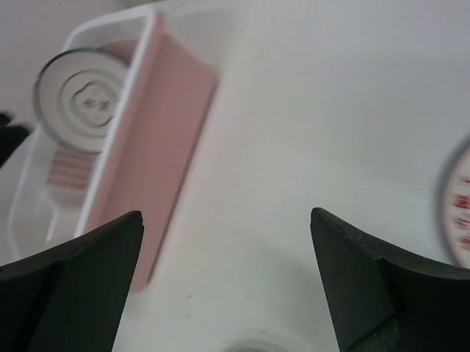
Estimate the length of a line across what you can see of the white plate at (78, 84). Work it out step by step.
Real span ≈ 16.5 cm
Edge pixels: (60, 140), (91, 49)
Span in pixels = √((91 - 60)² + (140 - 49)²) = 96 px
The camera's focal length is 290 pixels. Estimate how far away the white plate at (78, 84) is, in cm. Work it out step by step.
Distance = focal length · real span / span in pixels = 290 · 16.5 / 96 = 49.8 cm
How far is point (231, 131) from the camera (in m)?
0.431
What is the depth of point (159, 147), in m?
0.414
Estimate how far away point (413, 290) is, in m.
0.063
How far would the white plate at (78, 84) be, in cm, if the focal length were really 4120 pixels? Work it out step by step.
Distance = focal length · real span / span in pixels = 4120 · 16.5 / 96 = 708.1 cm
